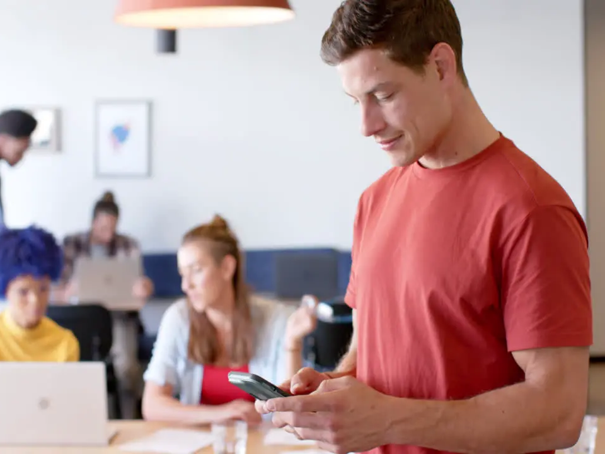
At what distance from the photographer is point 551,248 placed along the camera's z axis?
1.47 metres

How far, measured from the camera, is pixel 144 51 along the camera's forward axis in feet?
25.2

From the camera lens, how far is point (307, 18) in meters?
7.64

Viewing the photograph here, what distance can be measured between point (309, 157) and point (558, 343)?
6.29m

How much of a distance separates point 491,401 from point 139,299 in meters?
5.47

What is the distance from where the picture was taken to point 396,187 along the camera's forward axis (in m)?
1.78

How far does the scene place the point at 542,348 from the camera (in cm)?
148

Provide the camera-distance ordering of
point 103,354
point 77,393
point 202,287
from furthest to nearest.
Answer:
point 103,354
point 202,287
point 77,393

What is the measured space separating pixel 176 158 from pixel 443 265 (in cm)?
633

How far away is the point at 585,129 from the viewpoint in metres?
7.44

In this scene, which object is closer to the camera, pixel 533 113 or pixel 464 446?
pixel 464 446

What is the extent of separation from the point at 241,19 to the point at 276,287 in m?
4.20

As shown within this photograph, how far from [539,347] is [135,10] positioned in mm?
1685

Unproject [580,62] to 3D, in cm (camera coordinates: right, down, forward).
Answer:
(207, -122, 742)

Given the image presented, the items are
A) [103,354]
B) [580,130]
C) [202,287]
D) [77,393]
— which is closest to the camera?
[77,393]

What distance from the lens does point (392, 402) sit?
59.0 inches

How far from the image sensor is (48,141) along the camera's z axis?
769cm

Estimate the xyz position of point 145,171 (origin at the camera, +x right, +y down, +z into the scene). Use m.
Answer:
(-1.23, -0.44, 7.73)

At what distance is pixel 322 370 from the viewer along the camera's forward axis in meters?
5.62

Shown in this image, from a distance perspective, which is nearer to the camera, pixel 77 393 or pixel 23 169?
pixel 77 393

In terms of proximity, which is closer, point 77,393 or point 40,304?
point 77,393

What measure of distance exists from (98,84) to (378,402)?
6.57m

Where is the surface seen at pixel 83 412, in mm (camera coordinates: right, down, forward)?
(-655, 555, 2946)
